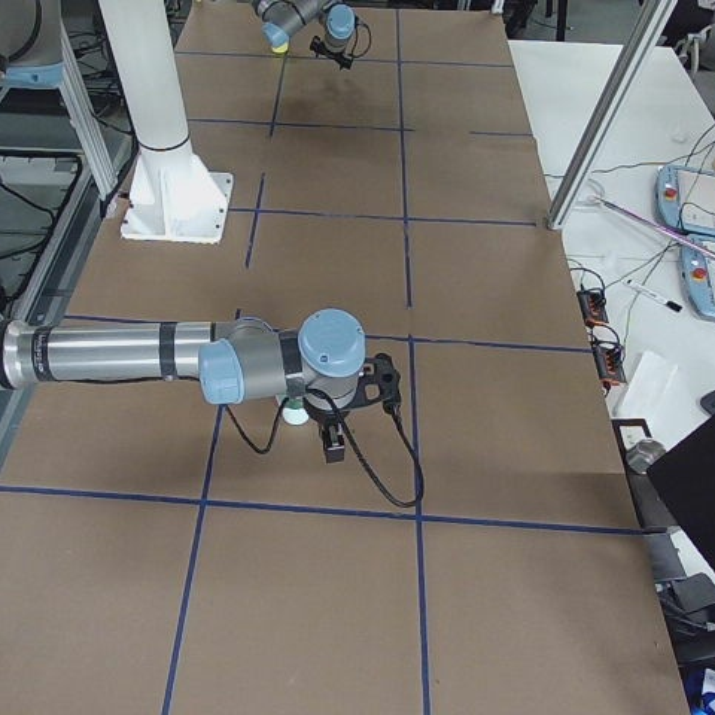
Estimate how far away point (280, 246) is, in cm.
140.3
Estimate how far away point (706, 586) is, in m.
1.03
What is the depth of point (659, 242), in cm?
156.8
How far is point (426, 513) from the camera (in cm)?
101.0
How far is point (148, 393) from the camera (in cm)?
115.7
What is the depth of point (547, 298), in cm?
130.6
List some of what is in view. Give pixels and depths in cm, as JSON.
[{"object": "aluminium frame post", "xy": [605, 127], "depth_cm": 118.4}, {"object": "small metal cup", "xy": [642, 455], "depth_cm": 108.8}]
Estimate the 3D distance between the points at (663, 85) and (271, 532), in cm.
219.3
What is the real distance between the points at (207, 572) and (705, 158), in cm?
191.6
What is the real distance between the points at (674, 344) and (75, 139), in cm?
153.2
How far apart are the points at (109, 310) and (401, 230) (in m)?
0.76
